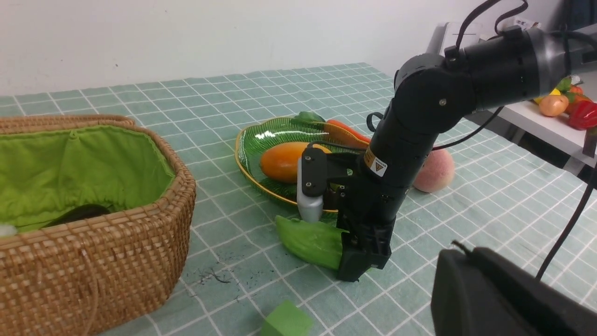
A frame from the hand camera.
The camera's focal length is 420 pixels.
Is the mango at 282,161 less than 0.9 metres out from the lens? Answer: yes
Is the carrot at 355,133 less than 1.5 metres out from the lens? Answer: yes
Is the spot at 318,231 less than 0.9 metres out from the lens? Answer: yes
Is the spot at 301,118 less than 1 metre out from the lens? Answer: yes
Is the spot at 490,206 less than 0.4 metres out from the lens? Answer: no
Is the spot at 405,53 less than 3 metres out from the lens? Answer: yes
